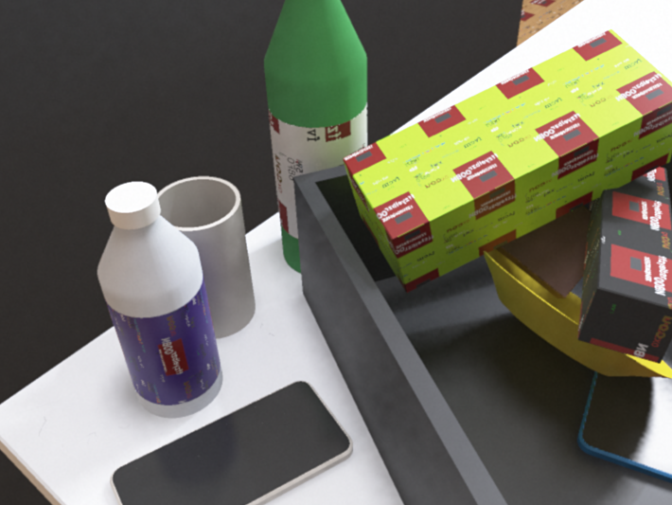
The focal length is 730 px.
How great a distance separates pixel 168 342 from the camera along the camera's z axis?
0.475 metres

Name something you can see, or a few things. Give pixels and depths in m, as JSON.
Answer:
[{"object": "box", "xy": [631, 270], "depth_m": 0.415}, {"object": "bottle", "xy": [159, 306], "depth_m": 0.453}, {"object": "plate", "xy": [559, 323], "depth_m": 0.449}]

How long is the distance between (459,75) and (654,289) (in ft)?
3.481

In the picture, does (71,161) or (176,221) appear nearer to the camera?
(176,221)

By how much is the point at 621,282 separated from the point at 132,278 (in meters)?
0.283

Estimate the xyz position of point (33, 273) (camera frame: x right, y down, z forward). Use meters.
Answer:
(-0.343, 0.024, 0.826)

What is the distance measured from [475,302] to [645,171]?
0.168 meters

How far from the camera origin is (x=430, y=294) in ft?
1.998

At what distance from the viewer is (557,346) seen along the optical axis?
46.9 centimetres

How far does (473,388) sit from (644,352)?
0.153 metres

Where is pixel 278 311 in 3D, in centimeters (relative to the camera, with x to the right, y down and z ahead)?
(-4.7, 4.8, 60.3)

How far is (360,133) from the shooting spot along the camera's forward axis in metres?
0.557

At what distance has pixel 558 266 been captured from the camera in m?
0.531

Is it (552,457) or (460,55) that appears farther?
(460,55)

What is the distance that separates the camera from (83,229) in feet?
2.806

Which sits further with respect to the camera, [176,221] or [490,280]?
[490,280]

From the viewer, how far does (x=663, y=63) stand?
90.6 centimetres

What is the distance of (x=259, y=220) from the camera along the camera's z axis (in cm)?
110.7
